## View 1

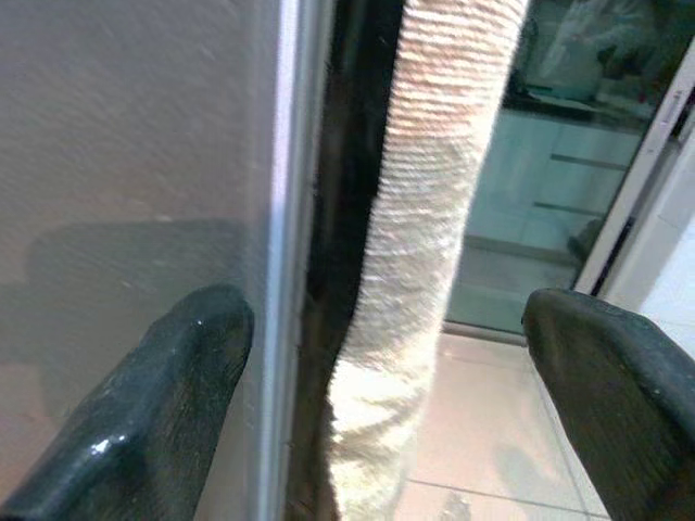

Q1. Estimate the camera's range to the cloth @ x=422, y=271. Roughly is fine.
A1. Around 10cm.

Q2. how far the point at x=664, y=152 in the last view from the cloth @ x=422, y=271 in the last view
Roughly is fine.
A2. Approximately 131cm.

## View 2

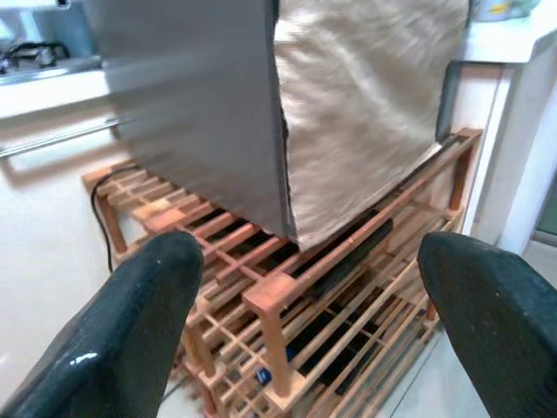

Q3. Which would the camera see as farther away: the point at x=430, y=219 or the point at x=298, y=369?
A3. The point at x=430, y=219 is the farther one.

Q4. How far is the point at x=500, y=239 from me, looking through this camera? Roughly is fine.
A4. The depth is 124cm.

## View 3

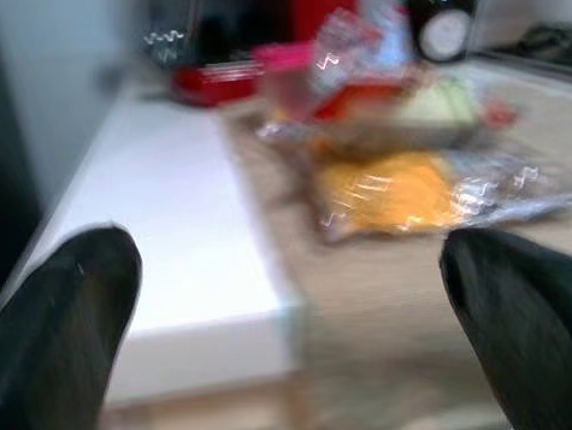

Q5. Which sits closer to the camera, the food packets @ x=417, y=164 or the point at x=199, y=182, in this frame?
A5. Should be the food packets @ x=417, y=164.

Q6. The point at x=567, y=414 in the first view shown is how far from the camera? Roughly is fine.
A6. It's about 9cm away.

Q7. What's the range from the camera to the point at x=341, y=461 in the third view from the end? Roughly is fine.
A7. 12cm or so.

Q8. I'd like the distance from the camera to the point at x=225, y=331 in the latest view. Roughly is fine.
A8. Looks like 20cm.

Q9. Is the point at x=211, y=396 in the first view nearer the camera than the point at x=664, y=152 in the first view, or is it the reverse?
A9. The point at x=211, y=396 in the first view, by the look of it.

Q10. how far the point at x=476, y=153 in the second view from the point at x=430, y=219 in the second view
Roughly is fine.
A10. Straight line: 16cm.

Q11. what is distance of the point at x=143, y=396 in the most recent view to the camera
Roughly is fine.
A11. It's about 21cm away.

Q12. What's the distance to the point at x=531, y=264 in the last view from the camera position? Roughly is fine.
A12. 8cm from the camera.

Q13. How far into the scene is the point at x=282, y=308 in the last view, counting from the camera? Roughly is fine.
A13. Somewhere near 21cm.

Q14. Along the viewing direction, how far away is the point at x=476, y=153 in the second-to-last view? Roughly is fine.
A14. It's roughly 71cm from the lens.

